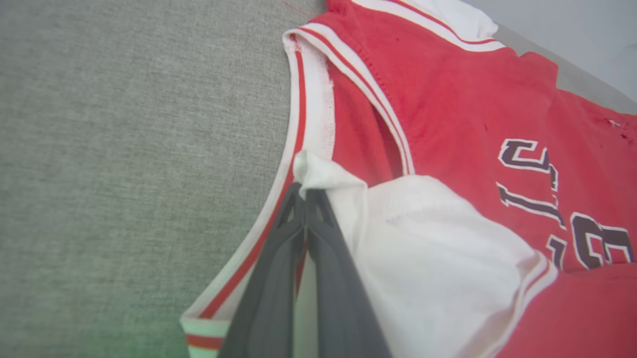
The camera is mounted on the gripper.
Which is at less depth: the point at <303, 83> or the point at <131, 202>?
point at <131, 202>

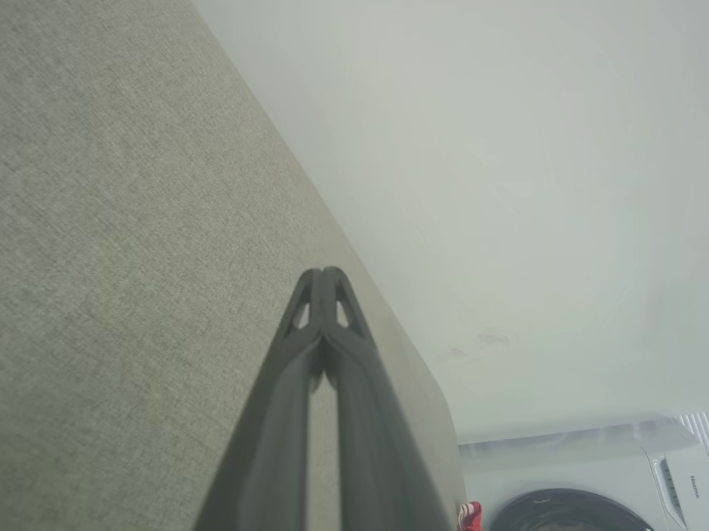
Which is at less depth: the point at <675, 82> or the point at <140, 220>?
point at <140, 220>

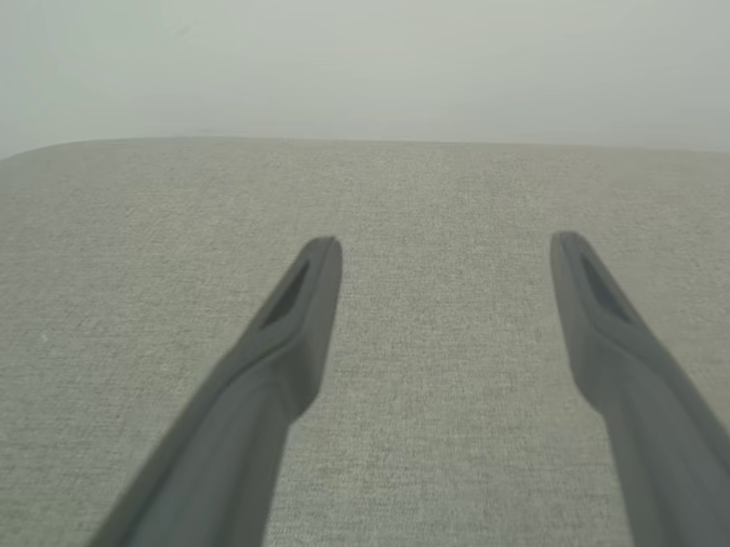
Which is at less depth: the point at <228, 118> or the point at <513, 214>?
point at <513, 214>

